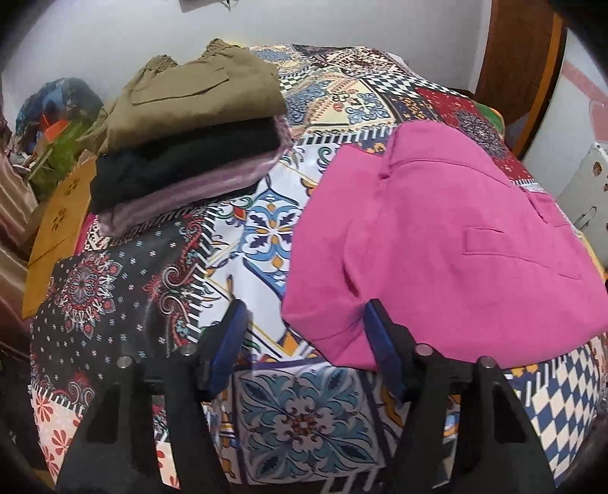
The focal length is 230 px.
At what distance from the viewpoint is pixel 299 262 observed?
127mm

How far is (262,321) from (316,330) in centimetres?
3.2

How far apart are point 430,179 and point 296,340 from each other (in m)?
0.119

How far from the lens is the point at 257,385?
0.099m

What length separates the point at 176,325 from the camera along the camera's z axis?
0.160 meters

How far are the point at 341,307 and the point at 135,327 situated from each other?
0.164 meters

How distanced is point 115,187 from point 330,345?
25.3 centimetres

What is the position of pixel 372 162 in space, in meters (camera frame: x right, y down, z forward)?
(0.052, -0.063, 0.167)

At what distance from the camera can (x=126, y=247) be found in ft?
0.586

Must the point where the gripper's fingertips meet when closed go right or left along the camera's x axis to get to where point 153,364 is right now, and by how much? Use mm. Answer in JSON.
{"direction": "left", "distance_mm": 55}

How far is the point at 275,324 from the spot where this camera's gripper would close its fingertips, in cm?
2.0

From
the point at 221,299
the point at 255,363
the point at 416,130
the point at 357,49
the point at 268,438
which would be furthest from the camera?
the point at 357,49

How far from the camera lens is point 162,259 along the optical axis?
0.593 ft

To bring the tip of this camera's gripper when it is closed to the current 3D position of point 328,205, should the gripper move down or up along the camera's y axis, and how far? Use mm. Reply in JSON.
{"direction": "up", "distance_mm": 60}

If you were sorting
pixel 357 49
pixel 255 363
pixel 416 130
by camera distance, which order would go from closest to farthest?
pixel 255 363, pixel 416 130, pixel 357 49

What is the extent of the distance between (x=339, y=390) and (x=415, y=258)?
7.4 cm

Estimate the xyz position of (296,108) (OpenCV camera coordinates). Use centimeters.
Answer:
(-1.2, -18.2, 27.4)

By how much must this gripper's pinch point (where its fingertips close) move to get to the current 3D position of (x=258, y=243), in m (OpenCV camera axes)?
(-0.033, -0.036, 0.039)

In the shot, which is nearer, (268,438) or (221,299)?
(268,438)

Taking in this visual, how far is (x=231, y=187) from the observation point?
24.3 centimetres

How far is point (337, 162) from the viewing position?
16.8 cm

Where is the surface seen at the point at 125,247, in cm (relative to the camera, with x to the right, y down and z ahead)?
(-17.4, 0.3, 17.8)

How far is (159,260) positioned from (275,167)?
0.144 metres

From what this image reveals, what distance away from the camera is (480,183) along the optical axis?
108 mm

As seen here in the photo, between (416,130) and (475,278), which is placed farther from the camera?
(416,130)

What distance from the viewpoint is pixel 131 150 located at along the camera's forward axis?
18.0cm

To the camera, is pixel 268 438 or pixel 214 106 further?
pixel 214 106
